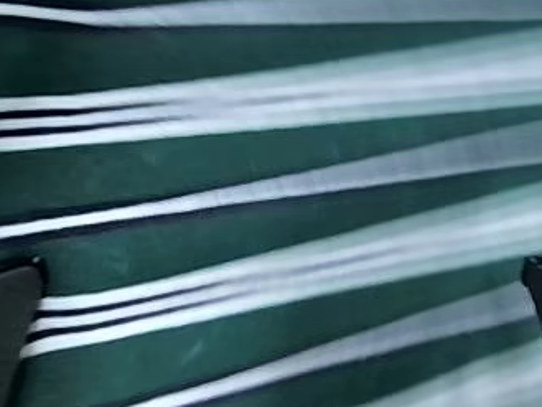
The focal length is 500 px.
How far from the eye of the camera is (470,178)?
133 mm

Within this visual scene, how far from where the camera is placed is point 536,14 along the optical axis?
0.15 meters

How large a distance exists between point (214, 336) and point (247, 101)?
5.3 centimetres

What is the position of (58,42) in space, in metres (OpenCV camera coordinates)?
(-0.044, -0.033, 0.106)

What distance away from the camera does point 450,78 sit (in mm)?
135

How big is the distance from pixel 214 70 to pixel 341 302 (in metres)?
0.06

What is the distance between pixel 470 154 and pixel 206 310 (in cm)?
8.1

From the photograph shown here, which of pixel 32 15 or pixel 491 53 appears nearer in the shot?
pixel 32 15

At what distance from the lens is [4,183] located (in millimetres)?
100

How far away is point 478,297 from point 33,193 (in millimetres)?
109

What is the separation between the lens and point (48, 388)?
0.10 m

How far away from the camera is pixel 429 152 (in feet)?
0.43

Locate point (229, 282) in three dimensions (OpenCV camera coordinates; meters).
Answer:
(-0.009, 0.017, 0.110)

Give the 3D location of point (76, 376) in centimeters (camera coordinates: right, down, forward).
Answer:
(-3.8, 3.4, 9.8)

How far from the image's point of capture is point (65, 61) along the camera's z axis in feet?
0.35

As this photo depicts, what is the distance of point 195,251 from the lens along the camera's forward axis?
10.8 centimetres

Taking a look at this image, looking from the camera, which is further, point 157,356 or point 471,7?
point 471,7

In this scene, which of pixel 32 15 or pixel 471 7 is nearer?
pixel 32 15

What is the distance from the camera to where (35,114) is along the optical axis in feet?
0.34

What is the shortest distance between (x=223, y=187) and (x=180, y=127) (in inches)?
0.62

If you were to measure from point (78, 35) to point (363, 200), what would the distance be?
0.07m
